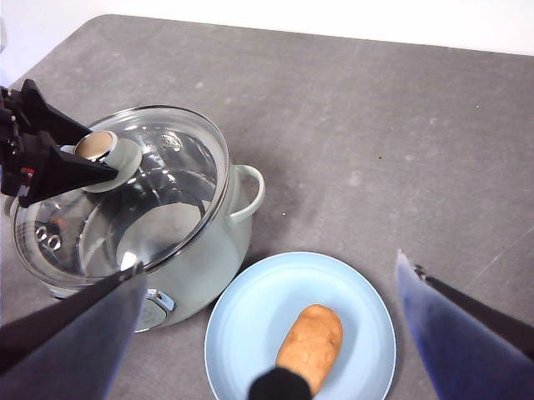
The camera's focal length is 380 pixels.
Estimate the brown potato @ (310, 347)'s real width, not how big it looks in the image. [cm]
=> 5.0
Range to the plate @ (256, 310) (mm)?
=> 438
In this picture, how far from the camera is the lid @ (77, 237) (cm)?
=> 46.3
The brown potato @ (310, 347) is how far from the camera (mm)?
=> 356
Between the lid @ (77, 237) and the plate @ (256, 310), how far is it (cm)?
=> 23.7
